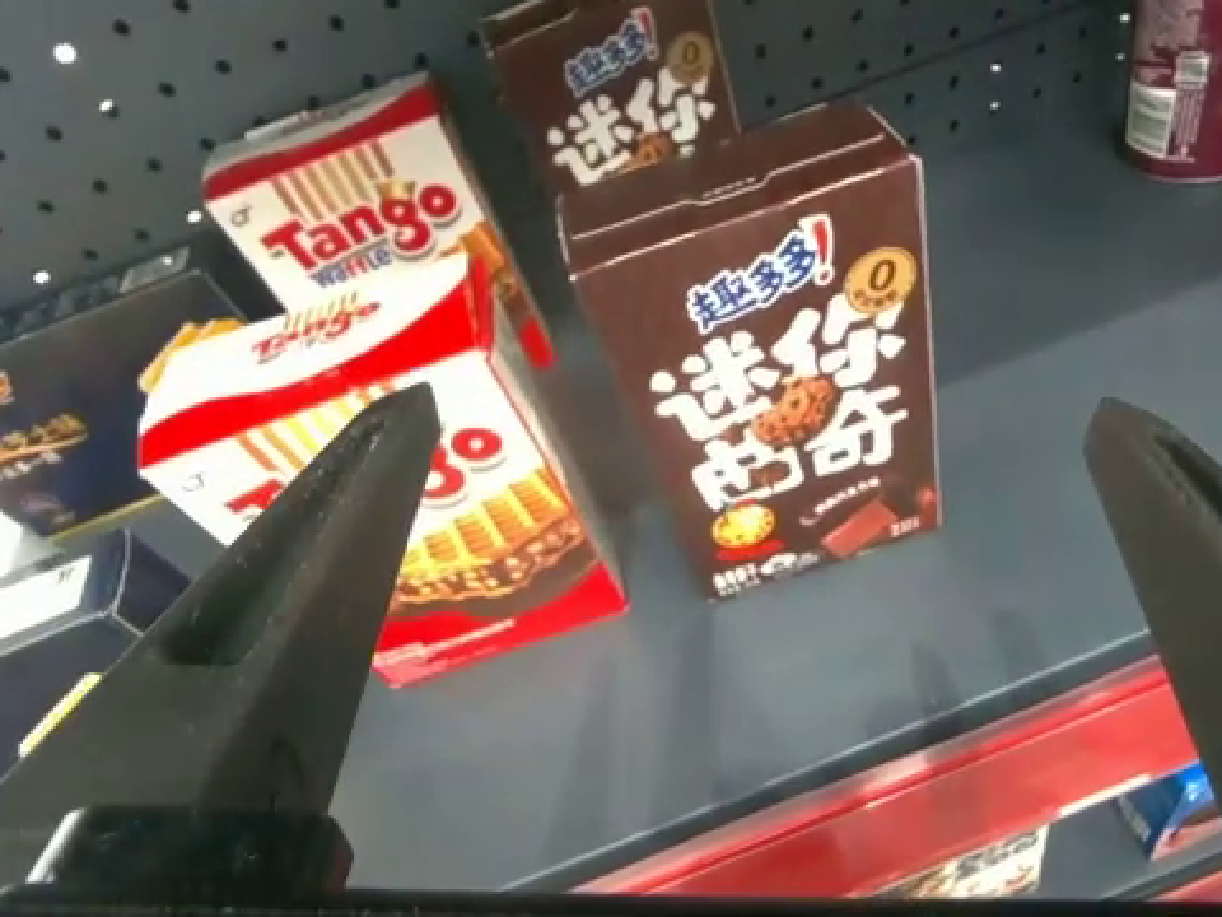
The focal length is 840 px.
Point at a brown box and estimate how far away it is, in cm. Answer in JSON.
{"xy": [749, 245], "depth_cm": 20.5}
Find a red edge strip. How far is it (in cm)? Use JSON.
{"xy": [856, 836], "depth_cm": 26.2}
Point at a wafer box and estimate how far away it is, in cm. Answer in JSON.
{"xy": [505, 582], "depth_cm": 28.7}
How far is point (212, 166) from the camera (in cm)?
34.4
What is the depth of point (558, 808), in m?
0.276
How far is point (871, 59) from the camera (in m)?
0.417
